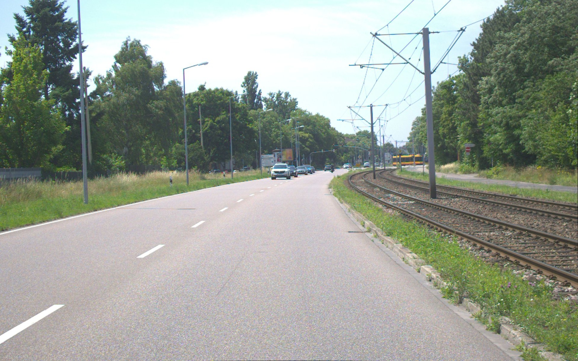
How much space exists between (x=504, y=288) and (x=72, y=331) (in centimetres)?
490

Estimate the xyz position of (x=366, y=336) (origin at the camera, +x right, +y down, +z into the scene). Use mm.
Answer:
(733, 1469, 9536)

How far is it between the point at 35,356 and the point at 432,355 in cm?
324

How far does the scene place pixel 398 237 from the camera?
70.9 feet

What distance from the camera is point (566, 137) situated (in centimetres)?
6451

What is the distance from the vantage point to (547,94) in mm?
70259

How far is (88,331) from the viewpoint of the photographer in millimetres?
9796

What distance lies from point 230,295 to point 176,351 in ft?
13.1

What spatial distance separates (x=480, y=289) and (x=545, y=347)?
368cm

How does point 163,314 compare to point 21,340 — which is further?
point 163,314

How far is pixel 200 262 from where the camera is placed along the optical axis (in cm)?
1704

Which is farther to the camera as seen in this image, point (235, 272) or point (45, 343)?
point (235, 272)

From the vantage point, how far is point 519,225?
2596 cm

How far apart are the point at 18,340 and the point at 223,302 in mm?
3211

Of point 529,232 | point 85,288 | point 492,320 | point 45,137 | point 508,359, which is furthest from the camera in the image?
point 45,137

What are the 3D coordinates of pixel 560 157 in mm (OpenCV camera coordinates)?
(18092, -1254, 68229)

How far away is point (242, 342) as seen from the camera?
9.12 meters

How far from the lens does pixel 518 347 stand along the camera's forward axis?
29.2 feet

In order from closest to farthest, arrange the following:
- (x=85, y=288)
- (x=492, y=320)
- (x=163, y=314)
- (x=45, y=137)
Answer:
1. (x=492, y=320)
2. (x=163, y=314)
3. (x=85, y=288)
4. (x=45, y=137)

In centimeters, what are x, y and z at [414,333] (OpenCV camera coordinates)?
(120, 147, 971)

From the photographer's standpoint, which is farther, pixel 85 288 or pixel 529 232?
pixel 529 232

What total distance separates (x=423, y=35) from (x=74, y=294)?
34.3 m

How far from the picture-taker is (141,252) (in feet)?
63.2
